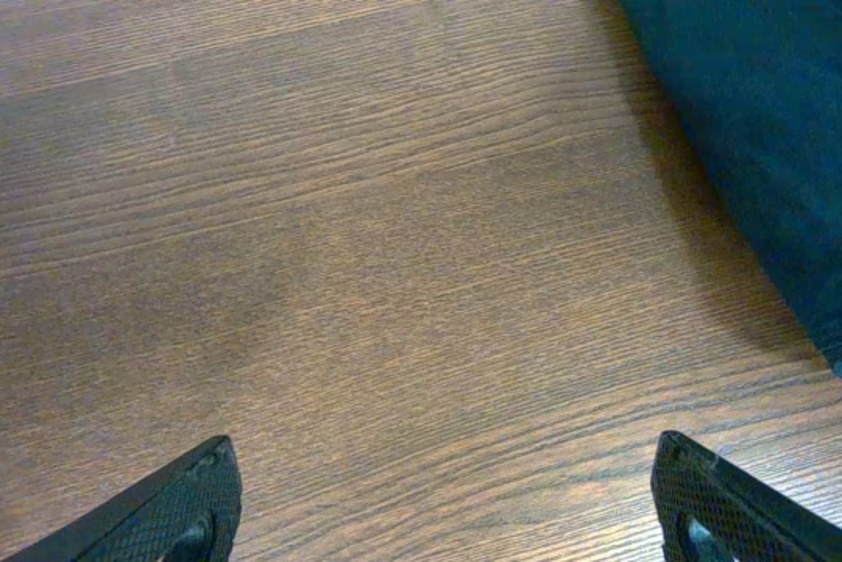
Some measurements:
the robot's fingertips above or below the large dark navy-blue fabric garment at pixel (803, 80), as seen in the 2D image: below
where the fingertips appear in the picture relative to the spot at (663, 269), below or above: below
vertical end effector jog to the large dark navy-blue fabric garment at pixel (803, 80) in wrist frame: up 0.057 meters
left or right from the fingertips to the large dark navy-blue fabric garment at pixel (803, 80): right
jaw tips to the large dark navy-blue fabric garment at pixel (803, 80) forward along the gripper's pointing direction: 0.139 meters
